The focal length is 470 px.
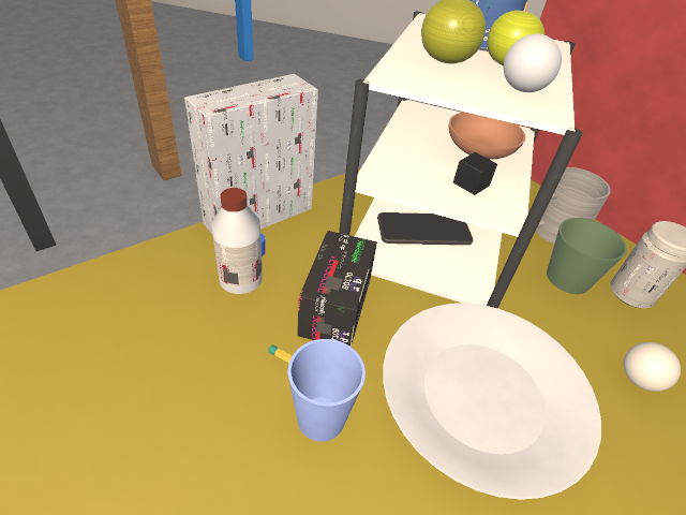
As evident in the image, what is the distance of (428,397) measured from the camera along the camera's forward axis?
0.525m

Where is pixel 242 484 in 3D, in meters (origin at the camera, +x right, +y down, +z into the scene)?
(-0.095, 0.215, 0.444)

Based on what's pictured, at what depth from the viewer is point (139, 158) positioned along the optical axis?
2182 mm

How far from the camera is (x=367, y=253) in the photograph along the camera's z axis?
58.5cm

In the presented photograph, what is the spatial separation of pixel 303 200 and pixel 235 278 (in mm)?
197

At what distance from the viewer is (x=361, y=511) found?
0.437 metres

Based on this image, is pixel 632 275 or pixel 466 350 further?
pixel 632 275

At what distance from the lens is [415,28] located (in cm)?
63.1

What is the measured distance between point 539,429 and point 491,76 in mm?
395

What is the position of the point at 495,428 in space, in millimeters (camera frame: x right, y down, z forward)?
(165, 185, 505)

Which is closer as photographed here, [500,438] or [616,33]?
[500,438]

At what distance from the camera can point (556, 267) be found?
0.662 meters

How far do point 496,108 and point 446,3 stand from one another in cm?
13.7

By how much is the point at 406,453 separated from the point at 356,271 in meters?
0.206

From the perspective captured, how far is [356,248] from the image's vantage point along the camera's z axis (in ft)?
1.937

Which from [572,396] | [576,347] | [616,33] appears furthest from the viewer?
[616,33]

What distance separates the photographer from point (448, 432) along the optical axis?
0.496 meters
